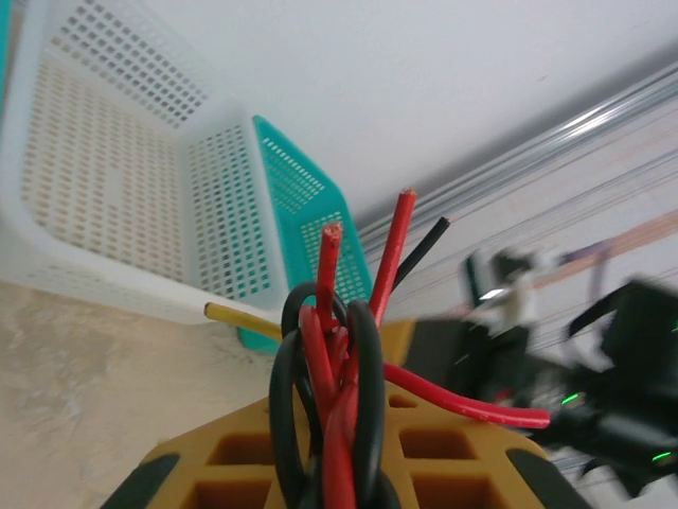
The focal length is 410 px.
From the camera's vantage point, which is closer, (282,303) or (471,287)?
(471,287)

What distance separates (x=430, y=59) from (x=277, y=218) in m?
0.429

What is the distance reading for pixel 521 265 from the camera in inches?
11.82

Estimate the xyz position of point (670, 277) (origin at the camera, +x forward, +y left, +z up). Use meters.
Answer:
(0.676, -0.555, -0.042)

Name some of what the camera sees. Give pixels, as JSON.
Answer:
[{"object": "cables", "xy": [331, 350]}]

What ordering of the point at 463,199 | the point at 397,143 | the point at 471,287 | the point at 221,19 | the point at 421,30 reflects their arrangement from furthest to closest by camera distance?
the point at 463,199, the point at 397,143, the point at 421,30, the point at 221,19, the point at 471,287

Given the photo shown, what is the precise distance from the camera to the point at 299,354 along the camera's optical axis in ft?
0.249

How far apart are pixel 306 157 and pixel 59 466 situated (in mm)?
529

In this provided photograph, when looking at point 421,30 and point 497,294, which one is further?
point 421,30

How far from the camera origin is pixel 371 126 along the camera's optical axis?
2.626ft

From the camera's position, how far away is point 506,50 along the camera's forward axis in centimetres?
71.9

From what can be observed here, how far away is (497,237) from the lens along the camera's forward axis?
33.31 inches

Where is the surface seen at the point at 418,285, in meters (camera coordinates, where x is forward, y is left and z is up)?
(0.895, -0.182, -0.073)

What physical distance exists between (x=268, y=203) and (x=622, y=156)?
0.699 metres

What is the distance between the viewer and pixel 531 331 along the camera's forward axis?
0.842 feet

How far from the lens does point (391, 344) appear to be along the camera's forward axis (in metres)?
0.280

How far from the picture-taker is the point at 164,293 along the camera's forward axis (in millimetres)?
283

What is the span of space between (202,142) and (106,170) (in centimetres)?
16.0
